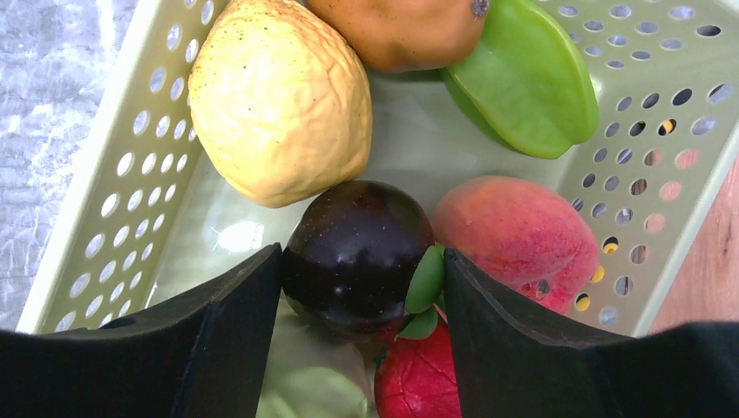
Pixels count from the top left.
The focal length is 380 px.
> Range to the surface at x=388, y=140? Report lengths in meters. A rough figure will do. Answer in a sentence.
Along the camera's viewing axis, the surface at x=388, y=140 is 0.20 m out.
> How much is the distance from the surface at x=108, y=293 to the surface at x=413, y=304? Report lengths in meters. A rough figure will do. Answer in a sentence.
Going straight from the surface at x=108, y=293 to the surface at x=413, y=304 covers 0.12 m.
> Let me know the depth of the surface at x=413, y=304. Report lengths in meters. A rough figure will do. Answer in a sentence.
The depth of the surface at x=413, y=304 is 0.13 m.
> The surface at x=661, y=37 or the surface at x=228, y=273, which one's closer? Answer in a sentence.
Comparing how far the surface at x=228, y=273 and the surface at x=661, y=37 are from the camera, the nearer is the surface at x=228, y=273.
